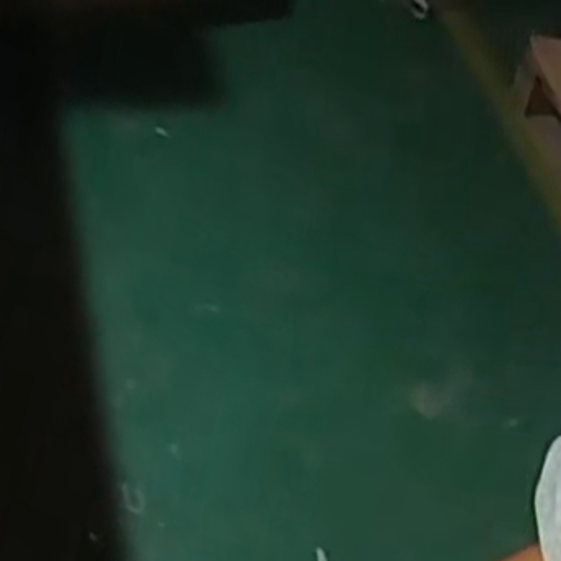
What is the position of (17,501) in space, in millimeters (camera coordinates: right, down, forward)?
(-379, 318, 1616)

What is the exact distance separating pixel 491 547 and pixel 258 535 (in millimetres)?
384

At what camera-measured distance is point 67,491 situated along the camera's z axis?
1670 millimetres

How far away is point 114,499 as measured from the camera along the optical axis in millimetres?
1693

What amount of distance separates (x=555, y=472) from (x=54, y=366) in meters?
1.51

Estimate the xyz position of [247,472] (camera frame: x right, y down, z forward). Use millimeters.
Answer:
(-53, 300, 1790)

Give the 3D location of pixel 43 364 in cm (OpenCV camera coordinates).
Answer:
(-38.5, 13.7, 182.2)

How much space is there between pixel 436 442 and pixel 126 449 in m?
0.51

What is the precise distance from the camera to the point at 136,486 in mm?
1726

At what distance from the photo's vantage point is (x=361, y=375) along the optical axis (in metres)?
1.92

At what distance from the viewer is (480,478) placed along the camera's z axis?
6.125 ft

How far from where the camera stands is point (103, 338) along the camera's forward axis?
1.97m

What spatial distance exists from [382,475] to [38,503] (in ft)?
1.80

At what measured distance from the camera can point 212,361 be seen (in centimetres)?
196.5

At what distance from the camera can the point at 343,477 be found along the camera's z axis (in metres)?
1.82

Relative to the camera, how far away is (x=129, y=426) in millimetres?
1809

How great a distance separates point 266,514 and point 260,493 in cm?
3.6
